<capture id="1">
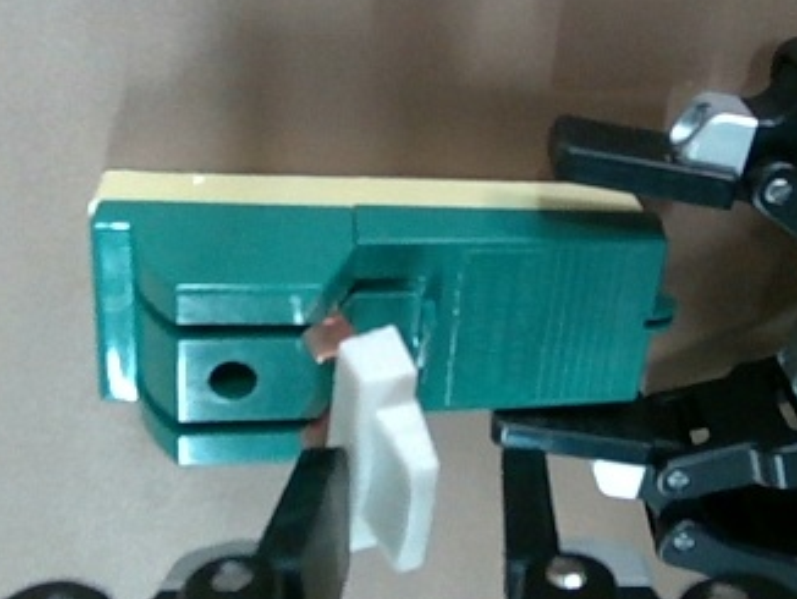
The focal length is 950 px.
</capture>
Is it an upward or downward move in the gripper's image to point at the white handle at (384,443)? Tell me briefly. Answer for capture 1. Needs to go up.
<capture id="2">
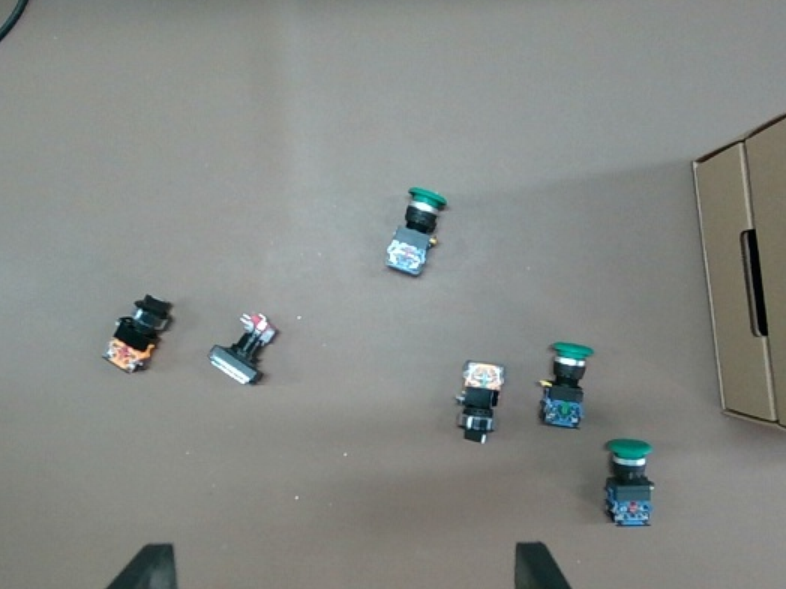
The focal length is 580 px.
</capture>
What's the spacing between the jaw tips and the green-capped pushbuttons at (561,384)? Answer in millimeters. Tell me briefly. I'd put it at 431 millimeters.
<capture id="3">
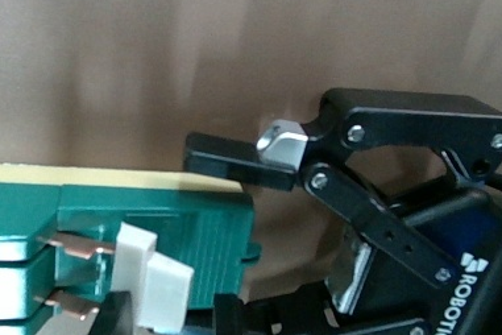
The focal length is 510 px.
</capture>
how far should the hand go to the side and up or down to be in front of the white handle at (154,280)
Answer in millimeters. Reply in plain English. 4 millimeters to the left and 20 millimeters up to line up with the white handle at (154,280).
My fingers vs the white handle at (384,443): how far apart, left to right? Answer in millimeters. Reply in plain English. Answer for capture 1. Roughly 5 millimeters to the left for the white handle at (384,443).
